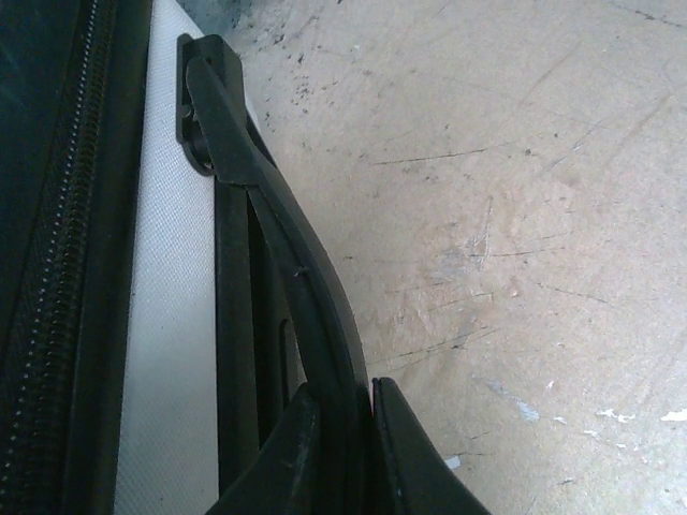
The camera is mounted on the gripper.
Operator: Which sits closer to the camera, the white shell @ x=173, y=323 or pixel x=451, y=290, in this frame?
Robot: white shell @ x=173, y=323
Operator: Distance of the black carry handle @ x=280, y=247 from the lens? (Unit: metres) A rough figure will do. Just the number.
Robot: 0.09
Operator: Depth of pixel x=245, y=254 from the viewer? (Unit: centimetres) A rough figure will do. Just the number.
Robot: 13
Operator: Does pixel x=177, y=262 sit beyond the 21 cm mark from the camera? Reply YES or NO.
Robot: NO
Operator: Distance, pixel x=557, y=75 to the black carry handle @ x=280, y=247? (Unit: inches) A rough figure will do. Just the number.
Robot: 6
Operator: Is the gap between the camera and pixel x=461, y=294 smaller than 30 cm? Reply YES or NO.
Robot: YES
